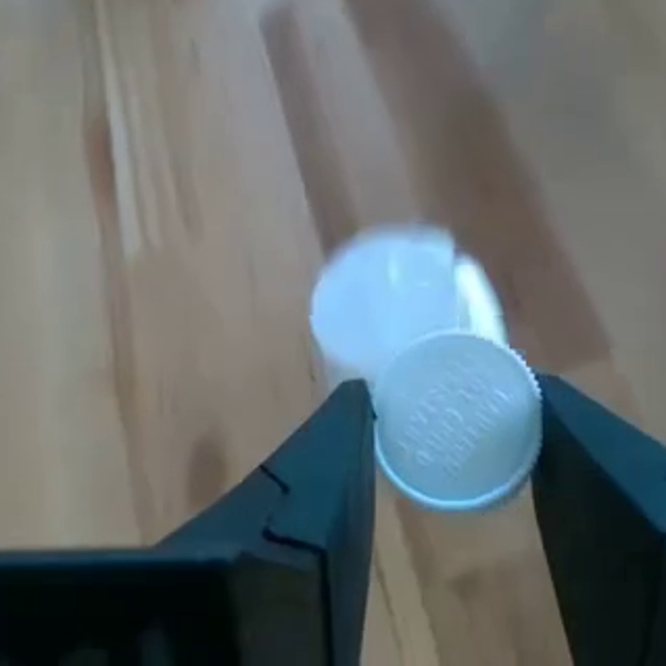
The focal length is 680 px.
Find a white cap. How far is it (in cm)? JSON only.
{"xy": [456, 397], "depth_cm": 9.6}
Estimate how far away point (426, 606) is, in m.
0.213
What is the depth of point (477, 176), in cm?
27.1
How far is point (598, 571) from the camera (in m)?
0.074
